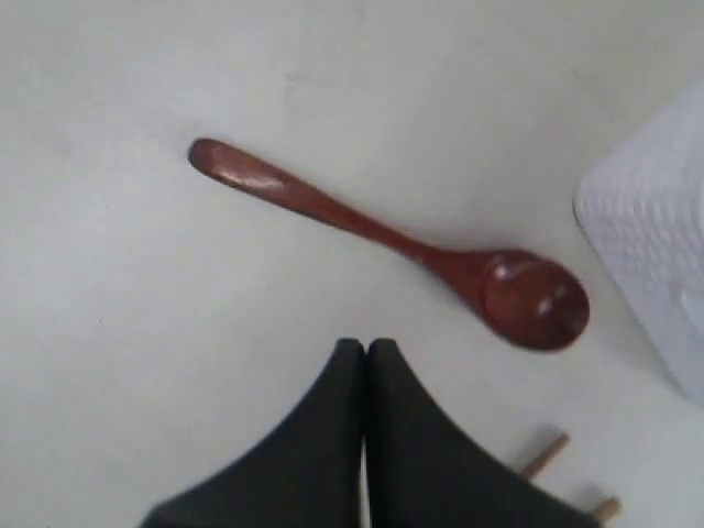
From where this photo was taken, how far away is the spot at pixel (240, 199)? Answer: 22.4cm
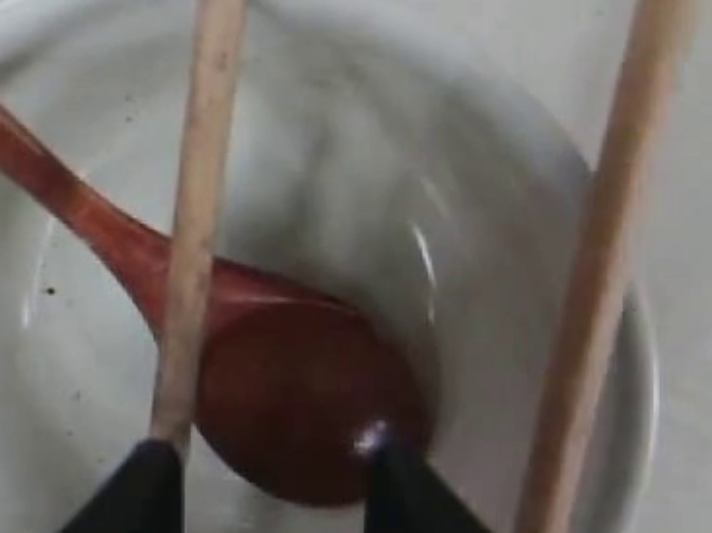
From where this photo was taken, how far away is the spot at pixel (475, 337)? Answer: 18.0cm
